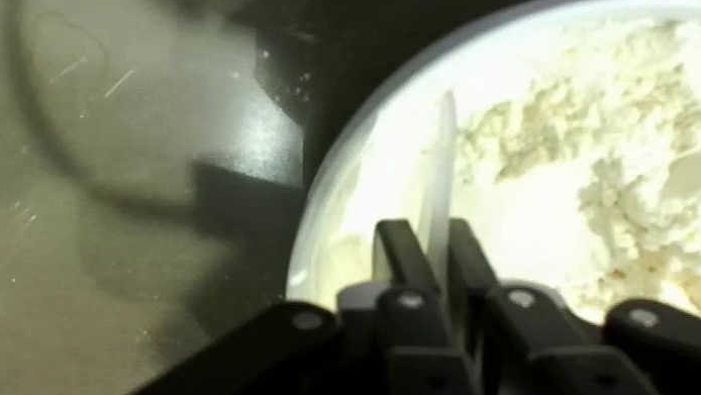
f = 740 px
<question>The spot at (556, 330) — depth in cm?</question>
<answer>12.0</answer>
<question>How far away from the viewer does the spot at (27, 337) sit in cm?</question>
<answer>27.1</answer>
<question>how far away is the spot at (122, 217) from the camera in this shot
(Unit: cm)</question>
<answer>25.4</answer>
<question>How far away from the viewer does the spot at (133, 322) sit in cm?</question>
<answer>27.0</answer>
<question>What is the true 3D distance from the spot at (122, 217) to the spot at (556, 330) in cm?</question>
<answer>17.6</answer>
<question>For this image, is the spot at (601, 26) less than 10 centimetres away from the camera?</question>
<answer>No.</answer>
